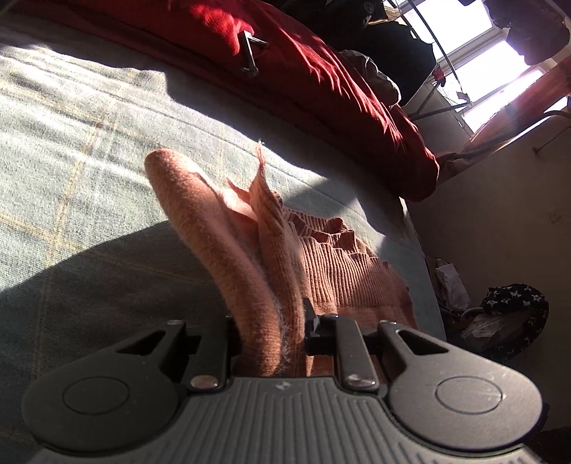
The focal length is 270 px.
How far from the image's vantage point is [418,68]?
1174 mm

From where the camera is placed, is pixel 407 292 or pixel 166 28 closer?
pixel 166 28

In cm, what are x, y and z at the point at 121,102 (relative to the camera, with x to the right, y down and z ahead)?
(-19.2, -16.4, 24.3)

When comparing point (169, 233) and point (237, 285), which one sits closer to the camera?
point (237, 285)

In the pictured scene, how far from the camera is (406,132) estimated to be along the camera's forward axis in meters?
0.749

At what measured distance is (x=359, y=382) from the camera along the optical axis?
0.058 metres

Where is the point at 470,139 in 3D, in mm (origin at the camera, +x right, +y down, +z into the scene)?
(1382, -744, 1489)

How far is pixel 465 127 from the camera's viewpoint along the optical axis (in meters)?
1.599

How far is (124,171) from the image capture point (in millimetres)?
217

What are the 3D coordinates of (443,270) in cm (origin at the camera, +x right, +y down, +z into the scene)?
(83.9, 15.4, 119.2)

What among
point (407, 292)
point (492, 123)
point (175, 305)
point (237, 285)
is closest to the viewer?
point (237, 285)

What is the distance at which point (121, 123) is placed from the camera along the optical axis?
232 mm

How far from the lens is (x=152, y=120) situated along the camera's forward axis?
0.868 feet

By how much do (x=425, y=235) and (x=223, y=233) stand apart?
186.6 centimetres

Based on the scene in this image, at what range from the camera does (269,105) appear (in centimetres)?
45.5

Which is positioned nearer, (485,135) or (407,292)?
(407,292)

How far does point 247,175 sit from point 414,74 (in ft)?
4.867

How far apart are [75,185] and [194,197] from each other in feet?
0.534

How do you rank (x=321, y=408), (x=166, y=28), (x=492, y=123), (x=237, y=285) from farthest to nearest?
(x=492, y=123) → (x=166, y=28) → (x=237, y=285) → (x=321, y=408)

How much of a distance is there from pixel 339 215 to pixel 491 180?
5.362 feet

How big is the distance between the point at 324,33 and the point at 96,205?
1226mm

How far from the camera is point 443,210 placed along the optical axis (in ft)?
5.262

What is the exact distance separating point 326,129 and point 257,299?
0.547m
